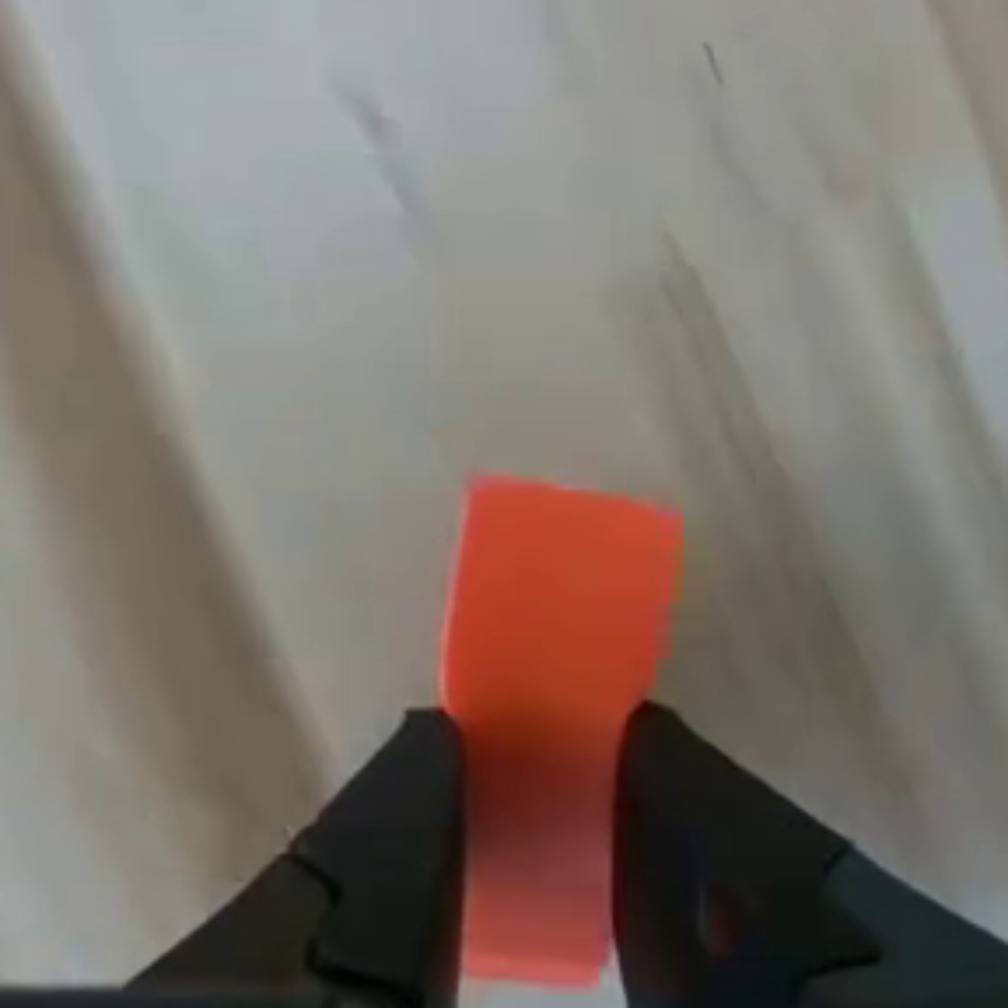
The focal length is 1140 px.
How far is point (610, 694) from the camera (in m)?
0.10
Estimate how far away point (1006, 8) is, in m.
0.11
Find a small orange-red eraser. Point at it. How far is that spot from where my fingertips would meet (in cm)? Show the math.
Where the fingertips would meet: at (543, 769), depth ≈ 11.0 cm
Small orange-red eraser: at (561, 596), depth ≈ 9.4 cm
Forward = object depth - fingertip depth = 9.4 - 11.0 = -1.6 cm
Right of the fingertips ≈ 0.0 cm
Down from the fingertips ≈ -1.7 cm
Straight-line distance = √(forward² + right² + down²) = √((-1.6)² + 0.0² + (-1.7)²) = 2.3 cm
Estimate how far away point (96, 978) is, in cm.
12.8
